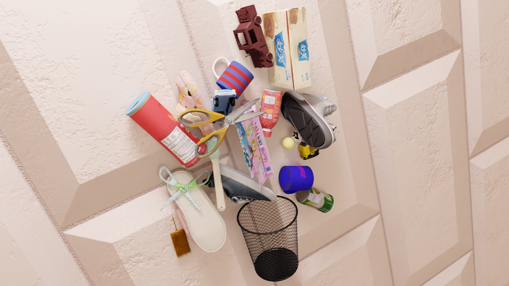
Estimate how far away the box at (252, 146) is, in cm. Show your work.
Opposite edges: (245, 120), (263, 184)
Actual size across the line of sight ≈ 18.8 cm
Size in the image = √((263 − 245)² + (184 − 120)²) = 66 px
Focal length ≈ 360 px
Distance = focal length × actual size / size in the image = 360 × 18.8 / 66 = 102.5 cm
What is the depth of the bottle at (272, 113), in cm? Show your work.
Opposite edges: (273, 90), (266, 136)
Actual size across the line of sight ≈ 13.9 cm
Size in the image = √((273 − 266)² + (136 − 90)²) = 47 px
Distance = focal length × actual size / size in the image = 360 × 13.9 / 47 = 106.5 cm
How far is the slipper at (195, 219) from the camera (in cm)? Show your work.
Opposite edges: (162, 166), (217, 250)
Actual size across the line of sight ≈ 29.3 cm
Size in the image = √((217 − 162)² + (250 − 166)²) = 100 px
Distance = focal length × actual size / size in the image = 360 × 29.3 / 100 = 105.5 cm
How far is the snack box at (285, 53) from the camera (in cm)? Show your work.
Opposite edges: (283, 9), (290, 89)
Actual size across the line of sight ≈ 21.9 cm
Size in the image = √((290 − 283)² + (89 − 9)²) = 80 px
Distance = focal length × actual size / size in the image = 360 × 21.9 / 80 = 98.5 cm
